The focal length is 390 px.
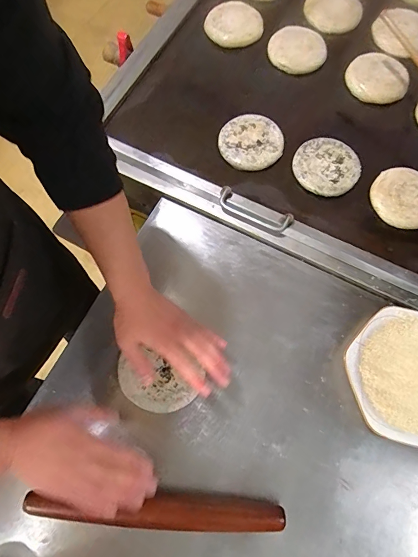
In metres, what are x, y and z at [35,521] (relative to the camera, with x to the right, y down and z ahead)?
(-0.244, 0.341, 0.541)

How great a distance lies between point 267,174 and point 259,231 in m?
0.138

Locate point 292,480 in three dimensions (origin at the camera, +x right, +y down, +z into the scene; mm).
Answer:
(124, 298, 568)

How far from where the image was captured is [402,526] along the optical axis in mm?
554

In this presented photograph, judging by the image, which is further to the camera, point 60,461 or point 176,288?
point 176,288

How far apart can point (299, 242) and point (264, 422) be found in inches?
12.41

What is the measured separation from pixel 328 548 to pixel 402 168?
686 mm

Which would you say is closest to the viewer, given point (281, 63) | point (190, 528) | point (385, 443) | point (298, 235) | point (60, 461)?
point (60, 461)

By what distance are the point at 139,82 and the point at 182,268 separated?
468 millimetres

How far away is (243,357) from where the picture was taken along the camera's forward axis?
0.620 m

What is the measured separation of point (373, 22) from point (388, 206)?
49.3 centimetres

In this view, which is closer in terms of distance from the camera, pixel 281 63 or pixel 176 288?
pixel 176 288

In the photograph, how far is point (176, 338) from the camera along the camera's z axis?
532mm

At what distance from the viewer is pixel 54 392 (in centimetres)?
60.0

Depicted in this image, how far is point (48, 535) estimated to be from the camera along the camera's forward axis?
54.0 cm

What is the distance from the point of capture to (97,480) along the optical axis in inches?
18.55

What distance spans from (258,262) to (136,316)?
264 millimetres

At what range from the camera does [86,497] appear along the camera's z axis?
0.476 m

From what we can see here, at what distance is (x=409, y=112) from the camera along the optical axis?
0.884 m

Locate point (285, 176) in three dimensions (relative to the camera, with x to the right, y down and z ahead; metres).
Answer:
(0.150, -0.202, 0.761)

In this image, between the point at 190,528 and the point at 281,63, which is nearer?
the point at 190,528

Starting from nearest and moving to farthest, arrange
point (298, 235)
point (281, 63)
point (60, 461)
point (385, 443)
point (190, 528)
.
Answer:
1. point (60, 461)
2. point (190, 528)
3. point (385, 443)
4. point (298, 235)
5. point (281, 63)

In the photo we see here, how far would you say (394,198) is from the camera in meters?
0.737
